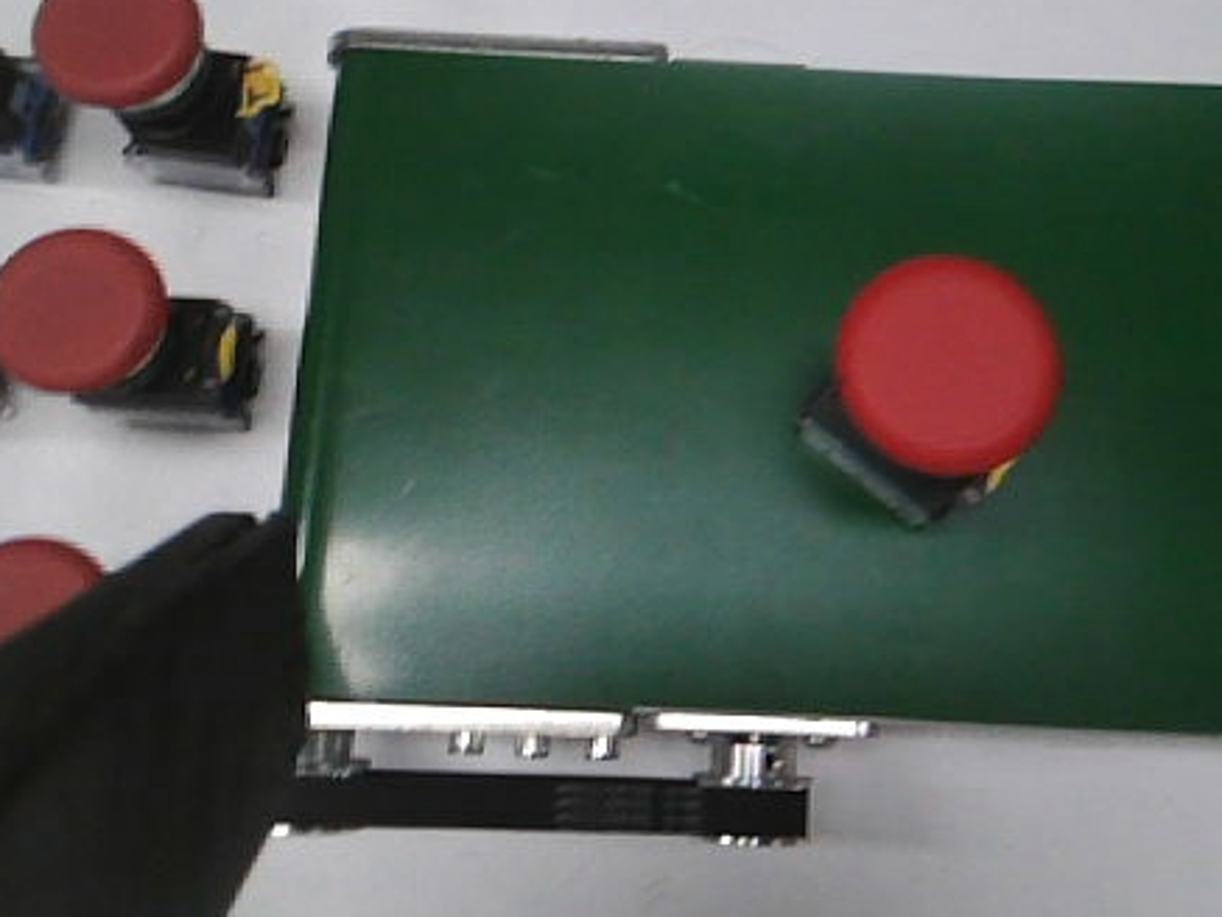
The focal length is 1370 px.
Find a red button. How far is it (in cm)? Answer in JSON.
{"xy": [946, 342], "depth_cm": 24.1}
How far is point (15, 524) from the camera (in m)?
0.355
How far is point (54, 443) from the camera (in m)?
0.361
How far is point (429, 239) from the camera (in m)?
0.310
